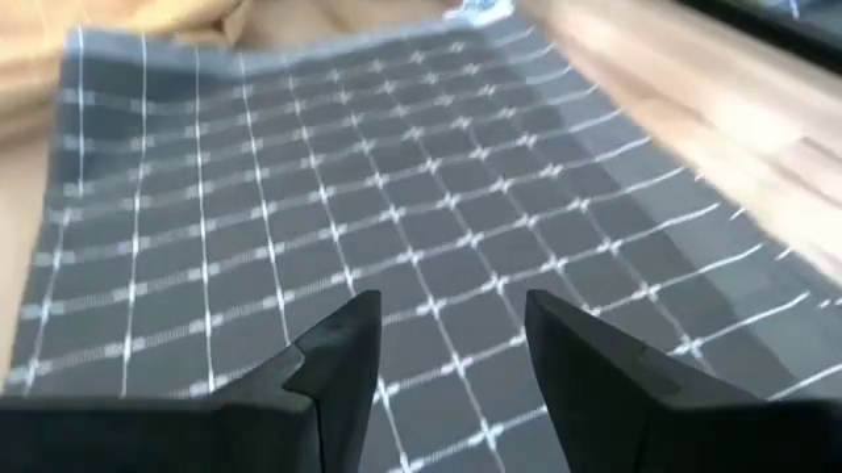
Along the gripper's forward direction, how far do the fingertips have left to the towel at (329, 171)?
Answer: ~16.6 centimetres.
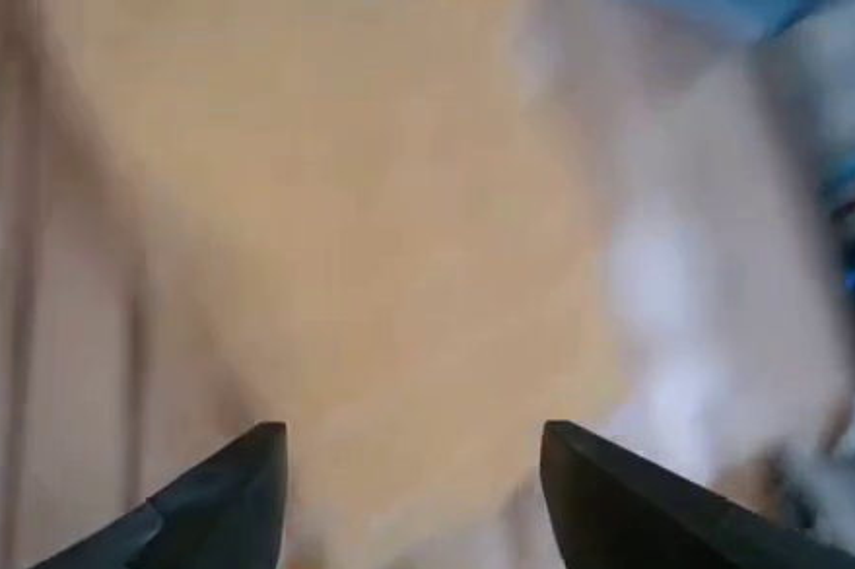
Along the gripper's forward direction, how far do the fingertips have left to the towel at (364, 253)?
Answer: ~15.0 centimetres.
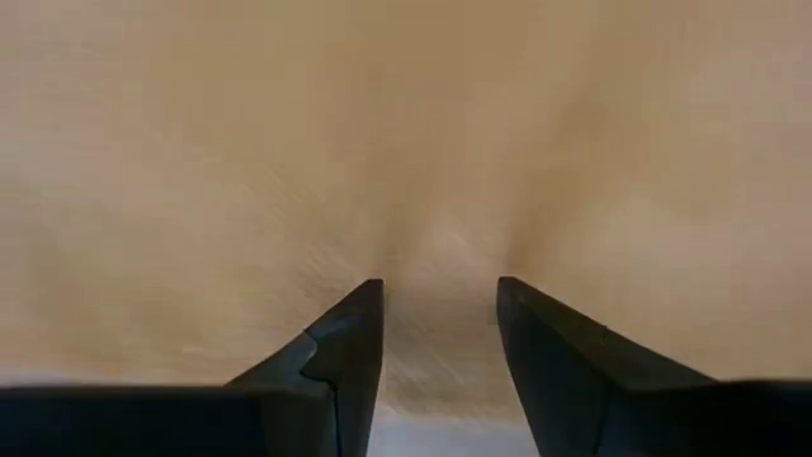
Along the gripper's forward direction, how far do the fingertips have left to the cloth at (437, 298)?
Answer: ~0.6 centimetres.
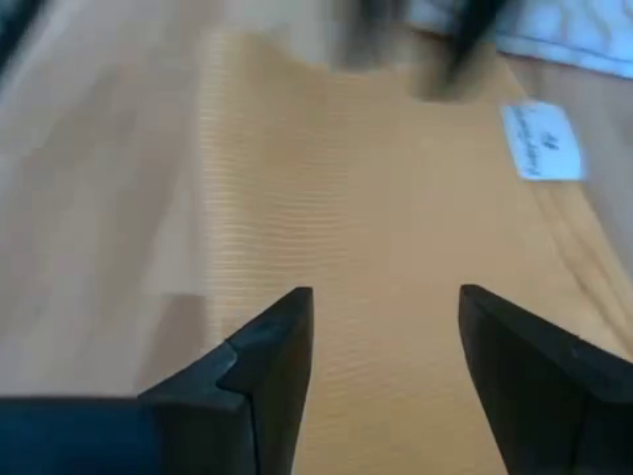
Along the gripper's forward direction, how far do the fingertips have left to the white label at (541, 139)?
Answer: ~17.5 centimetres.
